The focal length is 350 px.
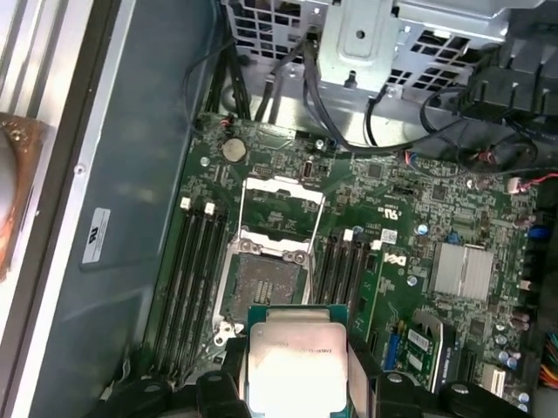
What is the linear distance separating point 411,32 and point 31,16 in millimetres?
349

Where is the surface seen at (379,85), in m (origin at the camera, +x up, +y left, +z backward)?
(0.082, -0.066, -0.222)

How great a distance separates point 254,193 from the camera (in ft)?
0.980

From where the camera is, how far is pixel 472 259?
0.282 meters

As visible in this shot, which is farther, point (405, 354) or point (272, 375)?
point (405, 354)

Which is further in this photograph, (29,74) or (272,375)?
(29,74)

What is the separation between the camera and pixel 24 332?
14.3 cm

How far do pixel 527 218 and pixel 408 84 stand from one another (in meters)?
0.154

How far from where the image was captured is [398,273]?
0.959 ft

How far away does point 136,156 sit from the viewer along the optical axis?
214 millimetres

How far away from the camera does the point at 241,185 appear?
11.79 inches

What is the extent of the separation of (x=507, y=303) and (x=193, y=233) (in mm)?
272

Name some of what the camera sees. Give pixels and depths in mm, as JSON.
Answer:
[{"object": "cover", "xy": [301, 191], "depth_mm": 252}]

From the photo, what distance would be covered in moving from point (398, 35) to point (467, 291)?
8.09 inches

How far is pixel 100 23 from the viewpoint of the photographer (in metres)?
0.153

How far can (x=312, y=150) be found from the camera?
0.302 meters

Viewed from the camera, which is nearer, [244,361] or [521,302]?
[244,361]

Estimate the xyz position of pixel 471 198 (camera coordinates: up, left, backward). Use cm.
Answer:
(1.2, -16.8, -29.7)
